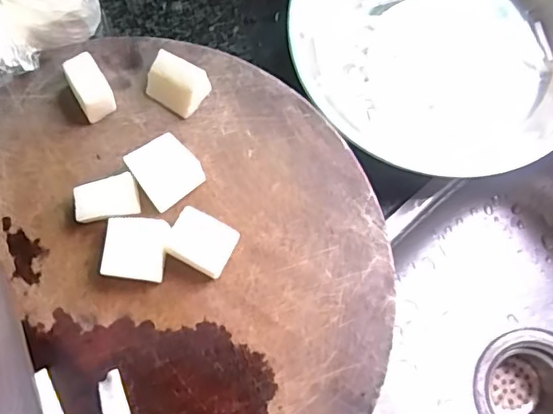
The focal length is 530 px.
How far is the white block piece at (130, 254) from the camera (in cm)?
29.5
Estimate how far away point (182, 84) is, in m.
0.310
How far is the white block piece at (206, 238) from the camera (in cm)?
29.8
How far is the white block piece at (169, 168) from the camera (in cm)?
31.1
